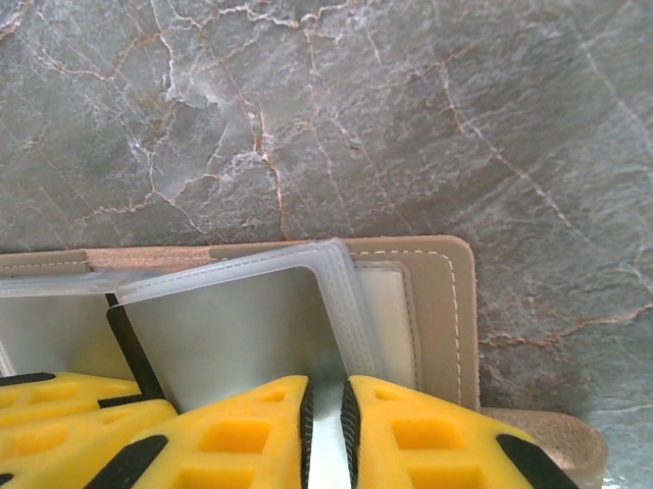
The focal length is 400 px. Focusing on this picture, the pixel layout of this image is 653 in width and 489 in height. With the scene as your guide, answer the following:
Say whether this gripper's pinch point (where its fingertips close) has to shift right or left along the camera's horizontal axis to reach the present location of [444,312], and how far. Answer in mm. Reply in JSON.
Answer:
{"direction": "right", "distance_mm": 23}

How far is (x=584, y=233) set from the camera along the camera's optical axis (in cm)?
7.0

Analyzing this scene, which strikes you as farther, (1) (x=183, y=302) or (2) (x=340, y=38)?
(1) (x=183, y=302)

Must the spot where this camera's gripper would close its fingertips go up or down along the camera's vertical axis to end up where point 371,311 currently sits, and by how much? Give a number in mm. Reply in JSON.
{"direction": "up", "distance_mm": 20}

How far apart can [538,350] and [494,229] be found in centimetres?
2.7

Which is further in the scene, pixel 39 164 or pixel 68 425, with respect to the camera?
pixel 39 164

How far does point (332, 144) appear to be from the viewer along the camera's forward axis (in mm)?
79

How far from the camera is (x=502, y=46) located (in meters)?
0.065

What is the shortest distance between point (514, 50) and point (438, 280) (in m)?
0.043

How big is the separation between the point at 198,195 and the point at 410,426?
67 millimetres

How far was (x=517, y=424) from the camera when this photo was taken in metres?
0.084

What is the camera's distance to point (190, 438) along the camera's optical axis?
6.2 centimetres

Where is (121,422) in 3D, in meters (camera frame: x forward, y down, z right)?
(0.088, 0.040, -0.046)

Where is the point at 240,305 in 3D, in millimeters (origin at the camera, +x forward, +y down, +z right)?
(91, 15, -21)

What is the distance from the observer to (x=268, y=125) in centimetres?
8.2

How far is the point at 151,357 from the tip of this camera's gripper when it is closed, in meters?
0.048

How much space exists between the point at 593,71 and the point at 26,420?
0.135m

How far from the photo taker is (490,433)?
0.063m

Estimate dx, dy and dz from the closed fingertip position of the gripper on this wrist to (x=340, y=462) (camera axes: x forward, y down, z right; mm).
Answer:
(7, 21, 2)

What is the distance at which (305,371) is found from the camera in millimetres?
93

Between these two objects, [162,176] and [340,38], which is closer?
[340,38]

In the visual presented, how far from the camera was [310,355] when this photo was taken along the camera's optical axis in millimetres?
91

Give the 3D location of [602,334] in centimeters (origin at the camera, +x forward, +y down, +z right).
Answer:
(7.5, 1.8, 5.2)

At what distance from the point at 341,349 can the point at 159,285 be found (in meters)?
0.046
